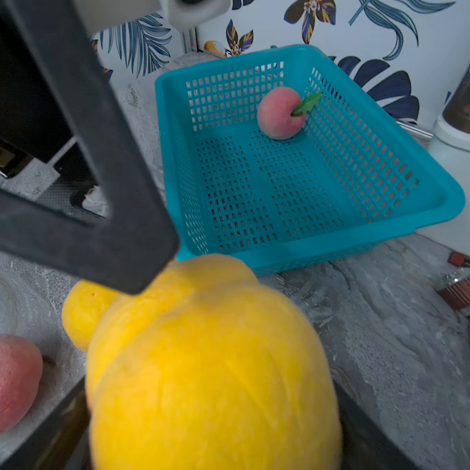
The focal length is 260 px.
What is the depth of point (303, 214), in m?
0.36
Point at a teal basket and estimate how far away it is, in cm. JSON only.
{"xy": [299, 201], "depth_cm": 37.3}
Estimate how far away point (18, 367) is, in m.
0.24
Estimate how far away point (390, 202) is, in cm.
28.9
